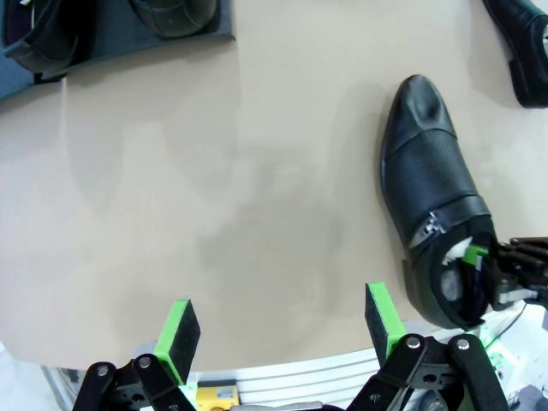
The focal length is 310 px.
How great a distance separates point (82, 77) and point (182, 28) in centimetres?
18.7

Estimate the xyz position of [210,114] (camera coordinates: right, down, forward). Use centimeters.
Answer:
(-7.2, -10.7, 32.7)

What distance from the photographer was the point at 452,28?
330 mm

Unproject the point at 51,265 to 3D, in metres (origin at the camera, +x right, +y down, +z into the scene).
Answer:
(-0.297, 0.073, 0.332)

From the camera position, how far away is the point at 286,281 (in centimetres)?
35.5

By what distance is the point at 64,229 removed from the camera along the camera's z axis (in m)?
0.329

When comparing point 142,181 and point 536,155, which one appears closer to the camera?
point 142,181

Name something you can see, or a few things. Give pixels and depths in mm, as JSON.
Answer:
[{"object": "stand", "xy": [121, 48], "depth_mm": 252}]

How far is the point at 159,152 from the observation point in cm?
32.8

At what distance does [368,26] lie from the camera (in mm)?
324

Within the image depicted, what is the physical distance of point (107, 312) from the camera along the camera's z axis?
345mm

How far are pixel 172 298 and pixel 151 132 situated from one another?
196 mm

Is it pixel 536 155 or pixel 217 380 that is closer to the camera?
pixel 536 155

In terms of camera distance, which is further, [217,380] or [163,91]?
[217,380]

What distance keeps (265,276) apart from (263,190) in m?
0.099

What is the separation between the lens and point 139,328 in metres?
0.350

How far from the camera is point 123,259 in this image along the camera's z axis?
338 millimetres

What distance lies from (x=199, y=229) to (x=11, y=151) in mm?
297
